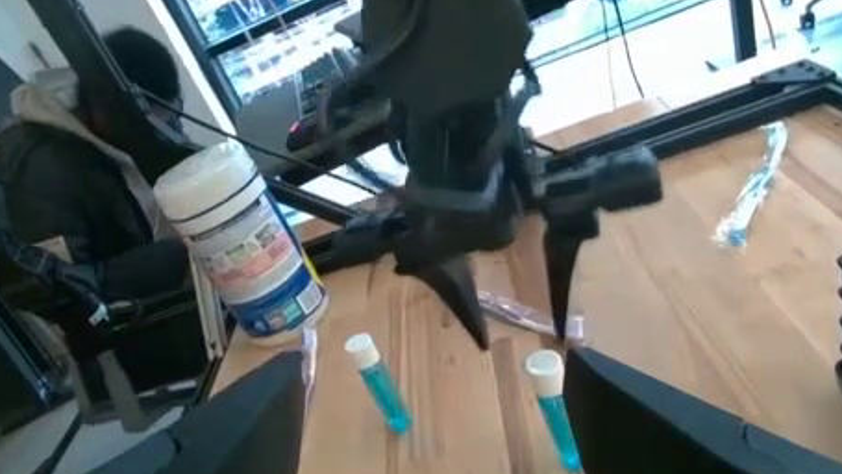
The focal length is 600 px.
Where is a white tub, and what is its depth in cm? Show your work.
Position in the image: (239, 241)
Edge pixels: (200, 269), (282, 218)
Span in the image = √((282 - 200)² + (269 - 218)²) = 97 px
Physical span ≈ 10.1 cm
Distance = focal length · physical span / span in the image = 600 · 10.1 / 97 = 62.5 cm
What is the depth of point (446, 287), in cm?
36.0
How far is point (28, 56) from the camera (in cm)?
337.3
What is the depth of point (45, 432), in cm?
243.0
